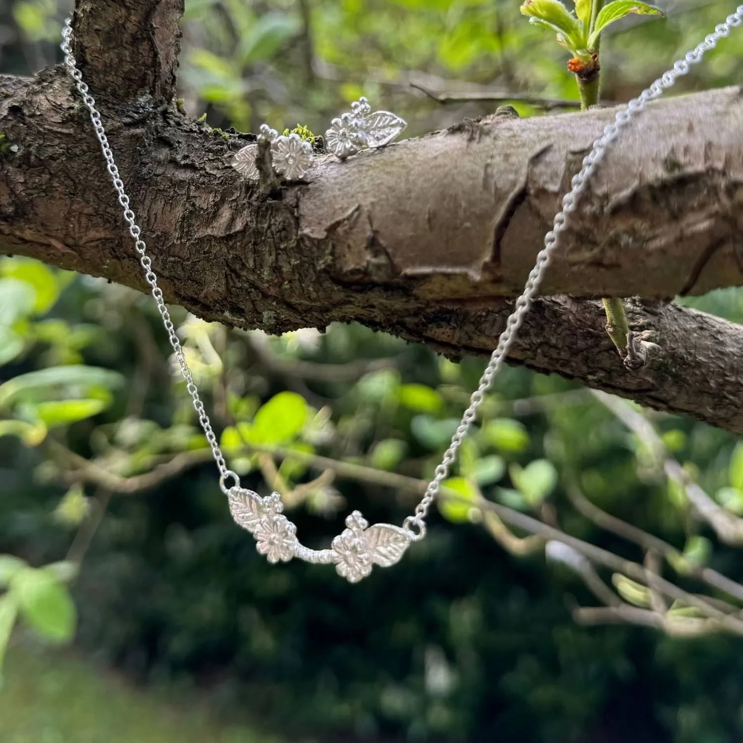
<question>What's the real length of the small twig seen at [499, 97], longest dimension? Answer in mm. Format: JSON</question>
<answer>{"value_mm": 46}</answer>
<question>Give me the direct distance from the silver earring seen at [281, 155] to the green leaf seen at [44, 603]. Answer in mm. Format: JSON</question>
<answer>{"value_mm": 177}</answer>
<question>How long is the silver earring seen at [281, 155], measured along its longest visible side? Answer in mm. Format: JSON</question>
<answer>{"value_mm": 15}</answer>
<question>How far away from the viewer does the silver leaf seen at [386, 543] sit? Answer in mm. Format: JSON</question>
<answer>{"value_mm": 226}</answer>
